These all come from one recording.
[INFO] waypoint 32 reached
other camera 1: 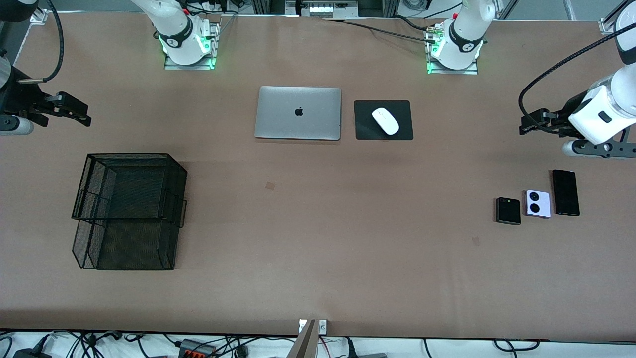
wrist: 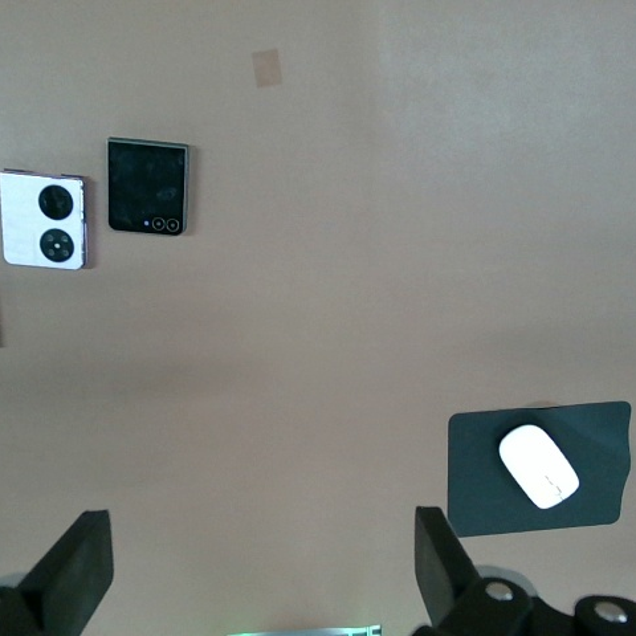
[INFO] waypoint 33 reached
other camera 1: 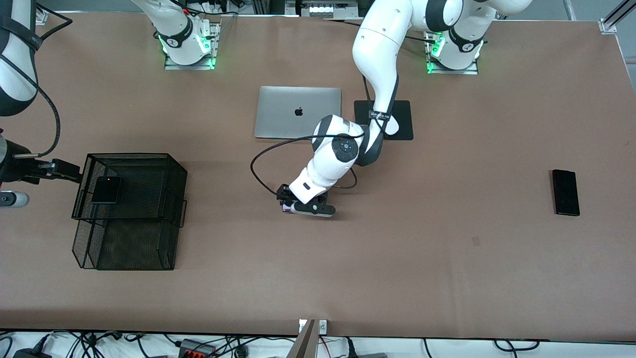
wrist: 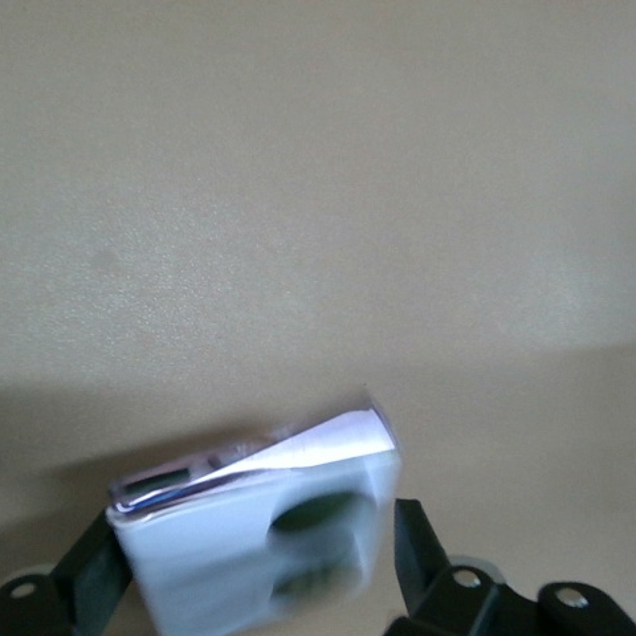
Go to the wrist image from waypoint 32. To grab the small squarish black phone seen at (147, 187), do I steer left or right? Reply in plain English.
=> Left, no doubt.
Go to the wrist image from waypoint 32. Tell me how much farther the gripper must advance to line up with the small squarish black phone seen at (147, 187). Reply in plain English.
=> The small squarish black phone seen at (147, 187) is 325 mm ahead.
